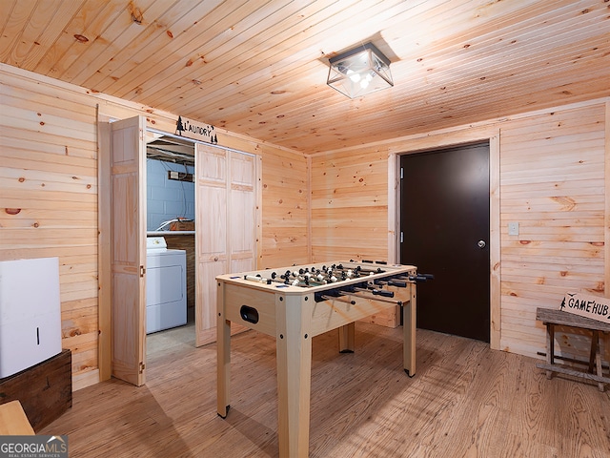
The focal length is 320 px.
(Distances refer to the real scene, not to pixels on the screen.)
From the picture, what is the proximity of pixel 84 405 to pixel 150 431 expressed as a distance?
62 centimetres

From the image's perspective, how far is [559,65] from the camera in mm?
2105

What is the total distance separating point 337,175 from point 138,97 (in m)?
2.51

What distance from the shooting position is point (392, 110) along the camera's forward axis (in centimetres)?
291

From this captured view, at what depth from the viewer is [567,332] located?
2.79m

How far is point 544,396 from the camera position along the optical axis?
2.26 meters

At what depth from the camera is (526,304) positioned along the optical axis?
2975 millimetres

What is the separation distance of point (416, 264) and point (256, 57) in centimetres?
285

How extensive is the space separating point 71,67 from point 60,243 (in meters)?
1.21

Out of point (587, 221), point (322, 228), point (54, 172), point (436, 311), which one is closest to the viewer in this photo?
point (54, 172)

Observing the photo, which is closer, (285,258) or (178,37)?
(178,37)

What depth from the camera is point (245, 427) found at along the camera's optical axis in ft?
6.32

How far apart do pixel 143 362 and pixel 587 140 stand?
13.3 ft

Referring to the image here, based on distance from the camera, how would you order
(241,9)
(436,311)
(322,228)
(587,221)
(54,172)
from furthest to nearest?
(322,228) → (436,311) → (587,221) → (54,172) → (241,9)

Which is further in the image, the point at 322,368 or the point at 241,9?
the point at 322,368

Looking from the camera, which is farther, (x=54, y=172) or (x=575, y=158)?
(x=575, y=158)

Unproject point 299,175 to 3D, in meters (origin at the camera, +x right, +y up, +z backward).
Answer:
(-0.07, 0.76, -4.47)

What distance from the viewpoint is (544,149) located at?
2883mm

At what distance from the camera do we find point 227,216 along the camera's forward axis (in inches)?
138

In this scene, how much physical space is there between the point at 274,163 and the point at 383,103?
173 centimetres

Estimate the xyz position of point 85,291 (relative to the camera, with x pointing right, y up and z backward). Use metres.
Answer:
(-1.68, -0.48, -2.42)

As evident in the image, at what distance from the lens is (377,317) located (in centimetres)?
395

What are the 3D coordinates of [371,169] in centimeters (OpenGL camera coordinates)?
(84, 75, -401)
